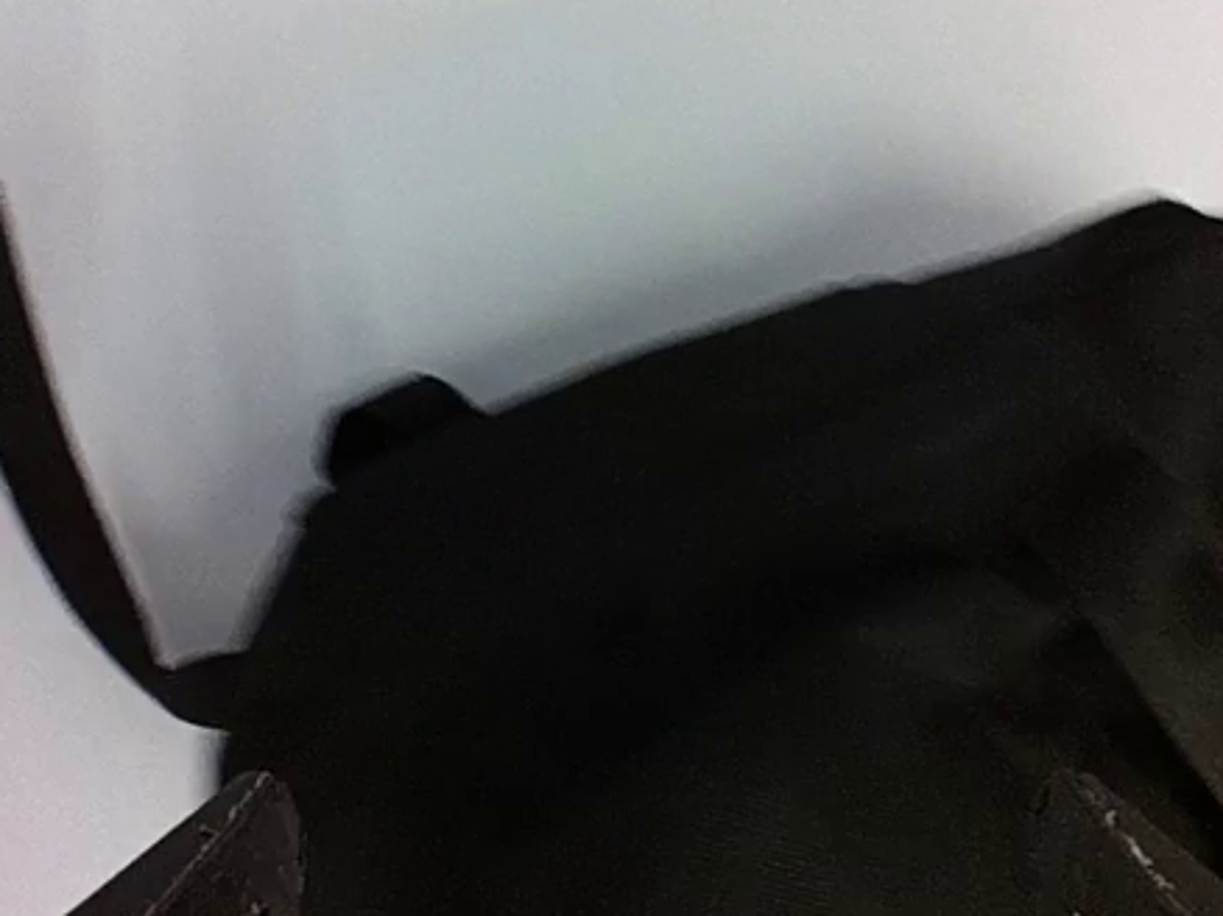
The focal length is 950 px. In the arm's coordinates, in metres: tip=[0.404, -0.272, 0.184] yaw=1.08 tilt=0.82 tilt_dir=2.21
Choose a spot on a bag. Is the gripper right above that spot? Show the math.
Bag: at (869, 643)
Spot straight below the gripper: (419, 687)
Offset right in the picture ≈ 0.061 m
Offset up in the picture ≈ 0.017 m
Picture right, in the arm's axes = (cos(yaw), sin(yaw)) = (cos(1.08), sin(1.08)) = (0.471, 0.882)
Picture up, in the arm's axes = (-sin(yaw), cos(yaw)) = (-0.882, 0.471)
Move = offset right × picture right + offset up × picture up = 0.061 × (0.471, 0.882) + 0.017 × (-0.882, 0.471) = (0.014, 0.062) m
Target = tip + move = (0.404, -0.272) + (0.014, 0.062) = (0.418, -0.210) m
Distance to move = √(0.014² + 0.062²) = 0.064 m
Lined up (within 0.02 m)? 0.064 ≥ 0.02, so no
